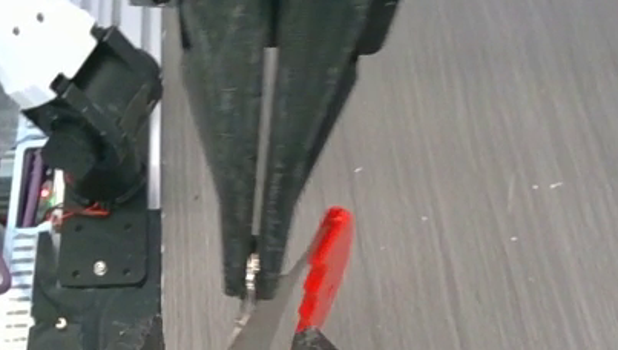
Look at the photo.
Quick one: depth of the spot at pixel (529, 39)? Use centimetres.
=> ~67.4 cm
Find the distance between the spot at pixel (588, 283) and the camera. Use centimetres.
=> ~53.9 cm
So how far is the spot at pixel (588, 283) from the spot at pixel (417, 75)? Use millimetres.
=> ~235 mm
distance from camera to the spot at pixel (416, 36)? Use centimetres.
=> ~66.6 cm
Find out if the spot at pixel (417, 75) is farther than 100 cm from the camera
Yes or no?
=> no
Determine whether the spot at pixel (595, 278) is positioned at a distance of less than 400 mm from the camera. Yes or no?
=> no
